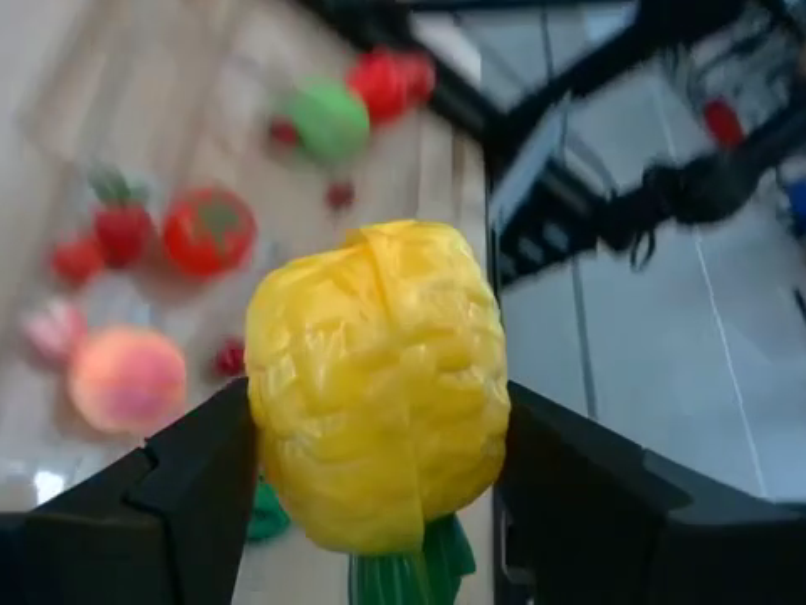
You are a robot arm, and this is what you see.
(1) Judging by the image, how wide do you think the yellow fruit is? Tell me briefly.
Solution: The yellow fruit measures 4.2 cm across.
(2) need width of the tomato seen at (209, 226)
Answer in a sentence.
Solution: The span of the tomato seen at (209, 226) from edge to edge is 5.2 cm.
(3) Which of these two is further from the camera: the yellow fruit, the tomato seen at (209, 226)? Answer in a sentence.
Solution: Seen from the camera, of the yellow fruit and the tomato seen at (209, 226) the further one is the tomato.
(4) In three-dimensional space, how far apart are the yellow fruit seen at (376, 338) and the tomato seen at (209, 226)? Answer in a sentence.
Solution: The yellow fruit seen at (376, 338) and the tomato seen at (209, 226) sit about 23.3 cm from each other.
